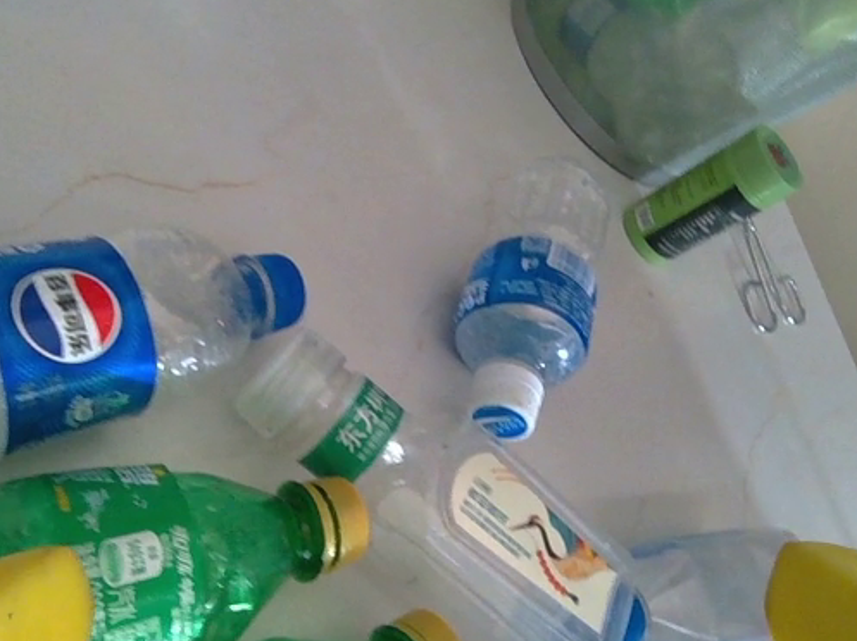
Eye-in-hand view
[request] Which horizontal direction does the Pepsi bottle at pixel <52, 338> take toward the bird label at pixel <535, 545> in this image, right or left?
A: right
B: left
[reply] A
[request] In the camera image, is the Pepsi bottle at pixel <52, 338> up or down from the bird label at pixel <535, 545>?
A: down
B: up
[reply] B
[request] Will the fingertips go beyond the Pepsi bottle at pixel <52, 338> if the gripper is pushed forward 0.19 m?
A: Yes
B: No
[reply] A
